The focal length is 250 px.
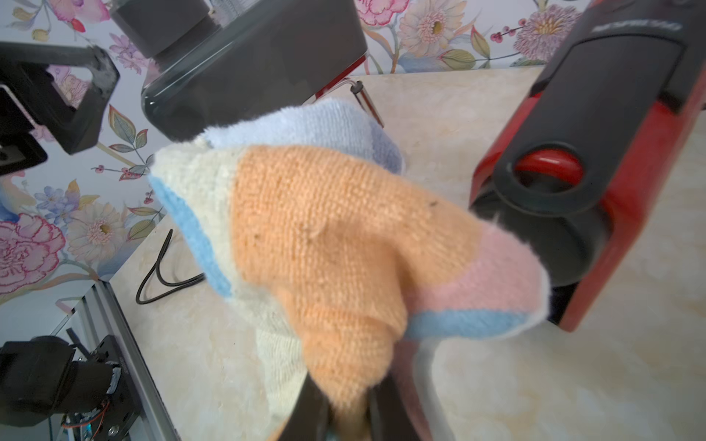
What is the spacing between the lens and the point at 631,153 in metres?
0.110

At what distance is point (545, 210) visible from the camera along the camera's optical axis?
0.359ft

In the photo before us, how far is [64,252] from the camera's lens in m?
0.555

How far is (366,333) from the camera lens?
6.3cm

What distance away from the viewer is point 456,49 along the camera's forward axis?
1.579ft

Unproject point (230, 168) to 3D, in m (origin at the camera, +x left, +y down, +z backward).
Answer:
(0.030, -0.011, -0.065)

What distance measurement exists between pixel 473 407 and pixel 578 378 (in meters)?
0.091

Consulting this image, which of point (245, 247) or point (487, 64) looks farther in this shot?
point (487, 64)

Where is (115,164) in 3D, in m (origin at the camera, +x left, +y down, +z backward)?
(0.544, -0.103, -0.585)

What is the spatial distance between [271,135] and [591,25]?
203mm

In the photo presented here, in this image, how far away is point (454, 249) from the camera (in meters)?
0.063

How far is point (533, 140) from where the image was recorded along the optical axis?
0.396 feet

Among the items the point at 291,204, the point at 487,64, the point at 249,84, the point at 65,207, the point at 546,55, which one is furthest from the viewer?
the point at 65,207

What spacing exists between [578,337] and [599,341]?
0.014 metres

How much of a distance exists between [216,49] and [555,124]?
23.2 centimetres

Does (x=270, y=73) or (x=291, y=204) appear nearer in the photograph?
(x=291, y=204)

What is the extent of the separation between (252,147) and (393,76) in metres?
0.578

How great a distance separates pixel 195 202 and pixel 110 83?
0.154 m

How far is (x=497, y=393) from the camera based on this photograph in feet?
0.744

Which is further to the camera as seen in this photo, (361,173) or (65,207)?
(65,207)

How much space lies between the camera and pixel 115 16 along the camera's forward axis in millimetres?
209

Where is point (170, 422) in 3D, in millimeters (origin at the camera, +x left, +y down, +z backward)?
(245, 277, -346)

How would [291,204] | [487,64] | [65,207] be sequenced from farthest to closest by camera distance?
[65,207] > [487,64] > [291,204]
